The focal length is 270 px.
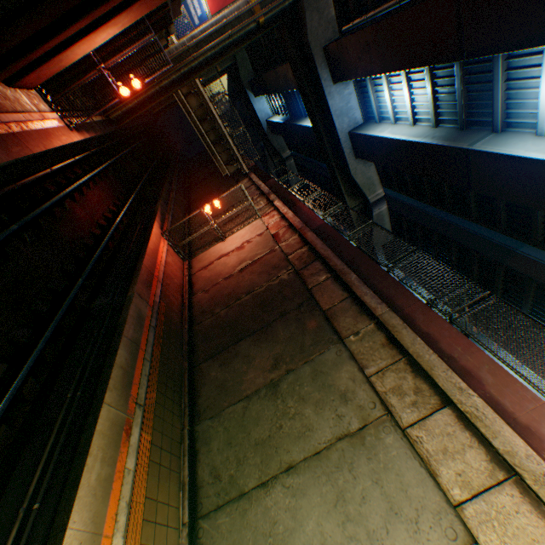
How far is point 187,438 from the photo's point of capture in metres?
7.03

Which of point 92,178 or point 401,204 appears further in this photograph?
point 401,204

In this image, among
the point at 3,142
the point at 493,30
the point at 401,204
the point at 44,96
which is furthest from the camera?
the point at 401,204

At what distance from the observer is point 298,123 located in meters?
29.9

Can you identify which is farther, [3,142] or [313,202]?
[313,202]

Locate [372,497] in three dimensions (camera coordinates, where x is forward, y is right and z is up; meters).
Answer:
(4.67, 1.71, -3.86)

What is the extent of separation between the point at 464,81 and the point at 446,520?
15.4 meters

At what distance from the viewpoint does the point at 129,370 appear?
264 inches

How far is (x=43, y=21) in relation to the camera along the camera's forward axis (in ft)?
21.2

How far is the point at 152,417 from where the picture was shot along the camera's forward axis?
21.2ft

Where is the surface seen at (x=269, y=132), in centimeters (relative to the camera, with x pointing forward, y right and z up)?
(4294, -47, 2207)

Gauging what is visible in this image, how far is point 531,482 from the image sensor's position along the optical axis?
385 cm

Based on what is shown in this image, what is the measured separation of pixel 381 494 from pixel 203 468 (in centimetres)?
398

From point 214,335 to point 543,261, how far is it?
692 inches

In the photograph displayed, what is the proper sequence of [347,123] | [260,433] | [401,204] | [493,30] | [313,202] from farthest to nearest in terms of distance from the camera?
[313,202]
[401,204]
[347,123]
[493,30]
[260,433]

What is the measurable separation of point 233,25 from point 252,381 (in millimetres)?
19697

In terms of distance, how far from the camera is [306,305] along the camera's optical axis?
866 cm

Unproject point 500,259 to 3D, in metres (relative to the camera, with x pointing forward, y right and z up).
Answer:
(15.91, 13.30, 0.77)

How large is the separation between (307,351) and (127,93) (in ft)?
39.1

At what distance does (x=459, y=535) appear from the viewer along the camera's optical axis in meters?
3.95

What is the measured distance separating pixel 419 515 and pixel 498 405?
7.70 feet

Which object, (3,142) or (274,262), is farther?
(274,262)

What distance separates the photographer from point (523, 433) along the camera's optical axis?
4.51 meters
